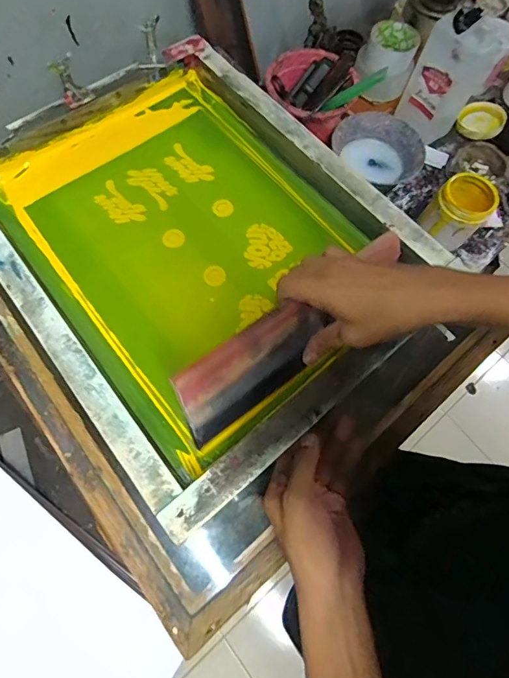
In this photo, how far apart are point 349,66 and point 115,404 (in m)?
0.645

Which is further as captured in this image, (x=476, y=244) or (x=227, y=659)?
(x=227, y=659)

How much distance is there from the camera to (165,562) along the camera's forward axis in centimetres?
44.5

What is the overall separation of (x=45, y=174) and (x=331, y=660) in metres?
0.588

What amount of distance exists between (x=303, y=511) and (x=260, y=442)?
0.066 m

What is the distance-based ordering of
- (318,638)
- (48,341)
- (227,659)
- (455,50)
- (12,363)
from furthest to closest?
(227,659), (455,50), (12,363), (48,341), (318,638)

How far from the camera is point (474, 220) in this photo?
0.648 metres

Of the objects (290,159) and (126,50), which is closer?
(290,159)

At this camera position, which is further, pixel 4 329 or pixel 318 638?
pixel 4 329

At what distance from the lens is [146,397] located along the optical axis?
0.459m

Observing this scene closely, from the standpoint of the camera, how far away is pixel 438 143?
0.808 meters

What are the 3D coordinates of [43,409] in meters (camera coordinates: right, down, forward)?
(-0.224, 0.073, 0.467)

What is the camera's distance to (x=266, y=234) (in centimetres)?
53.7

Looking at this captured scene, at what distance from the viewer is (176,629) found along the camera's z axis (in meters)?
0.425

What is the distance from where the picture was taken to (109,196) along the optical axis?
1.768 ft

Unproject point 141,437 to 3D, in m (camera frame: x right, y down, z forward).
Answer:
(-0.104, 0.087, 0.408)

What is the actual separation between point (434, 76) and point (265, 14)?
399 mm

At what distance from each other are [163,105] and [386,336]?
1.513ft

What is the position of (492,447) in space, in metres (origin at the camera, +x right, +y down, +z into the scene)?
(0.783, 0.350, 1.552)

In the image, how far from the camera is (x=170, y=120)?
0.595m

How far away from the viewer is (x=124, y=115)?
23.05 inches

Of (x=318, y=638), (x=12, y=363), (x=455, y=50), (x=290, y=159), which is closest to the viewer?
(x=318, y=638)

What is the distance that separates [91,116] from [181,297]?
29.0 cm
